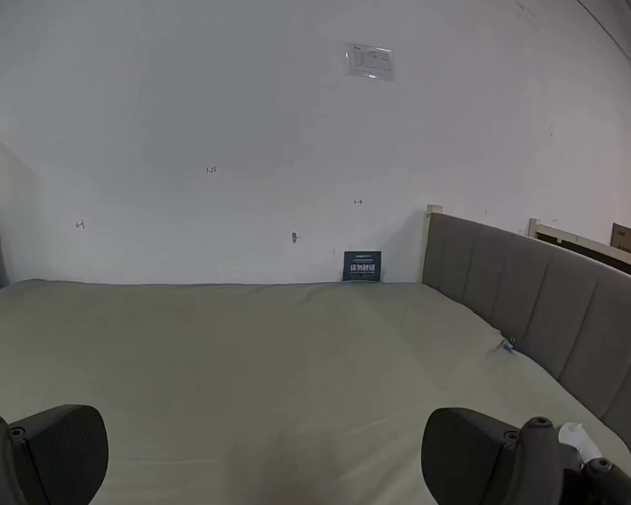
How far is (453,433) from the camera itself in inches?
2.82

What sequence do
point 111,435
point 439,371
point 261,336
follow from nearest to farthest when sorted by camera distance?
point 111,435, point 439,371, point 261,336

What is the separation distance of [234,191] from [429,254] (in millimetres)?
859

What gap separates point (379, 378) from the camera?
1.853ft

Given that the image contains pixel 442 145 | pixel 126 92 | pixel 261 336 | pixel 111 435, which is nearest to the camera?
pixel 111 435

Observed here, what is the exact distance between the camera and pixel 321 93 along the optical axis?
41.80 inches

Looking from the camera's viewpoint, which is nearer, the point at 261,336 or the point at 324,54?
the point at 261,336

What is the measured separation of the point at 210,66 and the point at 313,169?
0.612m

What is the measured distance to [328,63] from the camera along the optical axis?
103.5 cm

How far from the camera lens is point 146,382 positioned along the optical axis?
0.468 m

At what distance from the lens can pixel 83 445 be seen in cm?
5.0

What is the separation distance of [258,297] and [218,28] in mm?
1129

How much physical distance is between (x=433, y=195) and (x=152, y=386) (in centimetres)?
130.7

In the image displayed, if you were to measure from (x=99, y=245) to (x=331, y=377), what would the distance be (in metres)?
1.128

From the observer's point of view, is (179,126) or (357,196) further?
(357,196)

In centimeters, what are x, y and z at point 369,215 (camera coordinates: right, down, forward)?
(23.7, -16.0, 122.2)

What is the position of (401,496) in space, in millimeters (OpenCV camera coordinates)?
(142, 342, 296)

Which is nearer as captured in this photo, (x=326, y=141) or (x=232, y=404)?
(x=232, y=404)

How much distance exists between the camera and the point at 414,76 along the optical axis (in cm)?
111.5

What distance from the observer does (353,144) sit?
3.728 ft

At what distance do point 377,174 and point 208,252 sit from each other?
2.601ft

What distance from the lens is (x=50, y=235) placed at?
36.69 inches

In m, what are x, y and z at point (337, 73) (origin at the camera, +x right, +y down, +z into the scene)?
(0.119, -0.754, 1.052)
